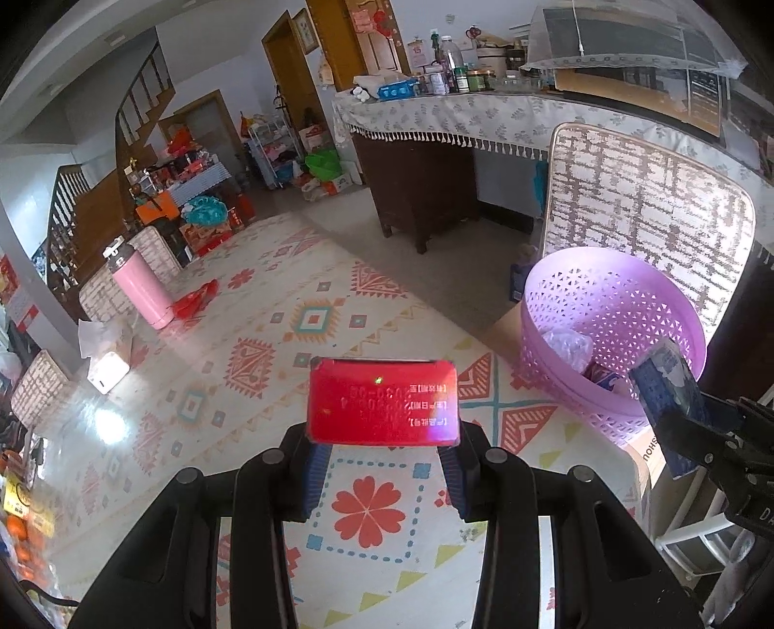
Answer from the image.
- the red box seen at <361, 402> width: 21 mm.
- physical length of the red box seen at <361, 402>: 38 mm.
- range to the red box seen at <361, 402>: 71 mm.
